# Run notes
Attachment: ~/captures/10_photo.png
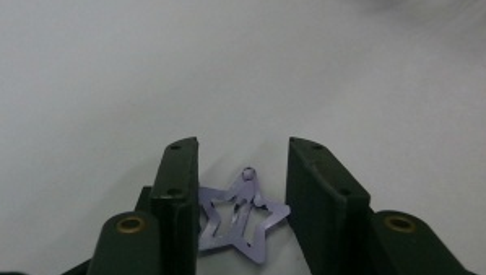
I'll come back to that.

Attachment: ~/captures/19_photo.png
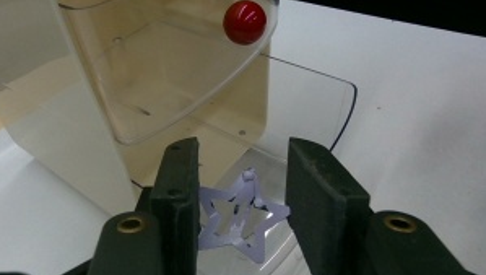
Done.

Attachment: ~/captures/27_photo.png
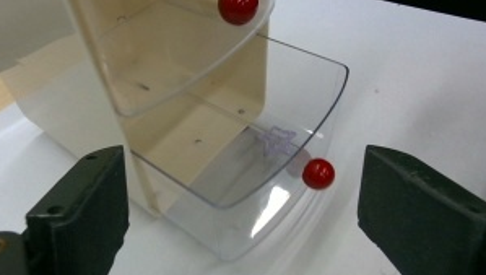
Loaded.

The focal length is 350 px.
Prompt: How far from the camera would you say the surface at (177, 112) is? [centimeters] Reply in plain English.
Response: It's about 28.6 centimetres away.

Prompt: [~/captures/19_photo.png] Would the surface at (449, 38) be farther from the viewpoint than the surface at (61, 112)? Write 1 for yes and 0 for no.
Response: 1

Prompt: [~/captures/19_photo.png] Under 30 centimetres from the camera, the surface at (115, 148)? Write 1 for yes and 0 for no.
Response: 1

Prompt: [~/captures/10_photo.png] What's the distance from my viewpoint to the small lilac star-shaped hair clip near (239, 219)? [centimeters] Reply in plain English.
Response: That's 9.3 centimetres.

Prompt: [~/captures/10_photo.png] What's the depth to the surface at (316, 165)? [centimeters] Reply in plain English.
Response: Depth: 8.5 centimetres.

